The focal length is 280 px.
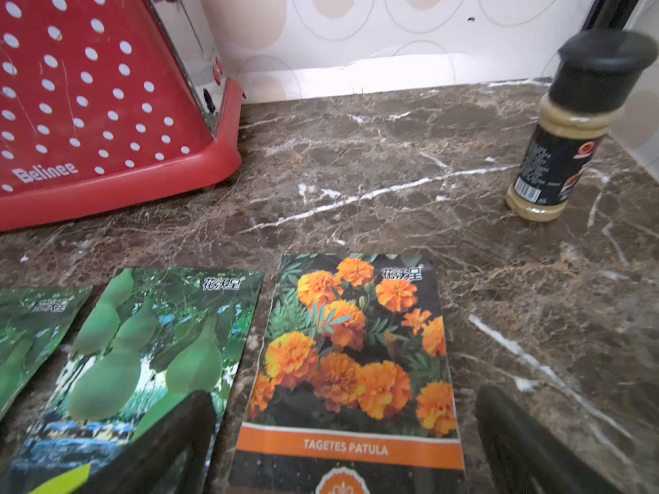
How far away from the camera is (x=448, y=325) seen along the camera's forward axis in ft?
0.550

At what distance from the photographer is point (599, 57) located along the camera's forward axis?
13.0cm

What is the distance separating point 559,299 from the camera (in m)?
0.167

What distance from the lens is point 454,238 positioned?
0.206 meters

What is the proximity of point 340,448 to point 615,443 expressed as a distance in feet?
0.428

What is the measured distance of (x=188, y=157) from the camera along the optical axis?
0.242m

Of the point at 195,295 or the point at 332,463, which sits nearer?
the point at 332,463

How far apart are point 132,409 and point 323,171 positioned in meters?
0.219

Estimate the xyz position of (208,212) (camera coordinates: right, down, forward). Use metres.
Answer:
(-0.110, -0.029, 0.259)

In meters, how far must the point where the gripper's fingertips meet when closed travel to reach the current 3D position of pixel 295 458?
0.064

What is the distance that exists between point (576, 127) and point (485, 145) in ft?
0.398

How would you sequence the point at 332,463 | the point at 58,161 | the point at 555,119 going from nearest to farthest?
the point at 332,463 → the point at 555,119 → the point at 58,161

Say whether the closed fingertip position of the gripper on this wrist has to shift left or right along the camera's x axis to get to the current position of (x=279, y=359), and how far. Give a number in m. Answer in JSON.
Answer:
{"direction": "left", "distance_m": 0.035}

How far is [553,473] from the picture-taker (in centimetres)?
5.9

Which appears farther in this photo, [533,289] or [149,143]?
[149,143]

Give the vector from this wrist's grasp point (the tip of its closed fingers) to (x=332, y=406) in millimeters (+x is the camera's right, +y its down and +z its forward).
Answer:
(-4, 28, 52)

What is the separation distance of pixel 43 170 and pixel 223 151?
13.4 centimetres

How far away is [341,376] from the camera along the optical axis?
15.6cm

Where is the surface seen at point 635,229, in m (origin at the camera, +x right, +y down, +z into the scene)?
(0.222, -0.012, 0.188)

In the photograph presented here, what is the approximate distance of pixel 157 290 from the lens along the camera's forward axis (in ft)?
0.678

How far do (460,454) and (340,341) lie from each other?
0.255 ft

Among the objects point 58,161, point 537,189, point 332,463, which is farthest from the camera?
point 58,161

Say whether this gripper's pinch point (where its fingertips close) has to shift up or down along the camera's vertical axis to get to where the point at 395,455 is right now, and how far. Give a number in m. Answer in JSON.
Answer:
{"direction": "down", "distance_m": 0.042}

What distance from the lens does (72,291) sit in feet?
0.715

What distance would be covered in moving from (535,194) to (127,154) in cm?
31.4

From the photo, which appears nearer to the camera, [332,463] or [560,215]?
[332,463]

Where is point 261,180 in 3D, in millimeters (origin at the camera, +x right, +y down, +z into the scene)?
(-66, -62, 277)
